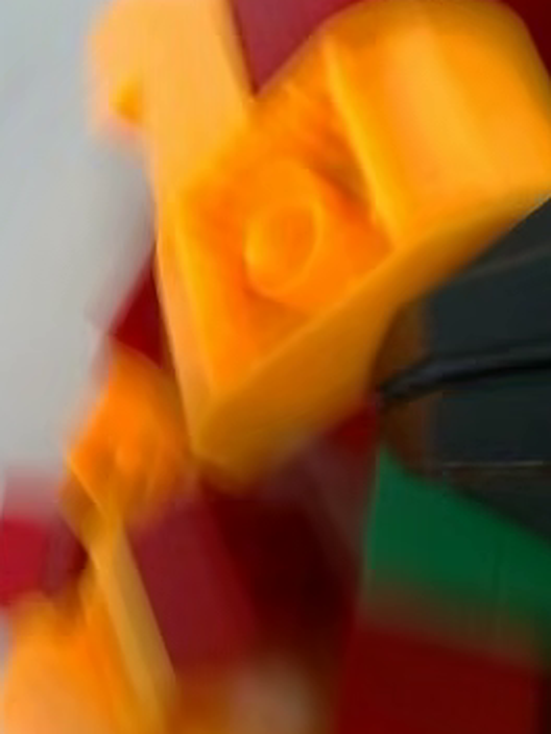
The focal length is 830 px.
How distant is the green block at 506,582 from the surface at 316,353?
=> approximately 3.5 cm
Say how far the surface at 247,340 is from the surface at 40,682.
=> approximately 7.3 cm
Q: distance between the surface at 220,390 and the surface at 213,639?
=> approximately 3.5 cm
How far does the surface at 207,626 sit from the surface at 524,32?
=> approximately 8.8 cm
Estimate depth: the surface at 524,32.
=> approximately 10.6 cm
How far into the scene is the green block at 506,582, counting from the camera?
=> approximately 8.5 cm
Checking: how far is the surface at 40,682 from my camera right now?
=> approximately 13.4 cm
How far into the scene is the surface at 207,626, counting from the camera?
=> approximately 11.1 cm
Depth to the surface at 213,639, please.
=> approximately 11.0 cm
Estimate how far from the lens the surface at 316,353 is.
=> approximately 9.9 cm
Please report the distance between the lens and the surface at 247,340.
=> approximately 10.3 cm
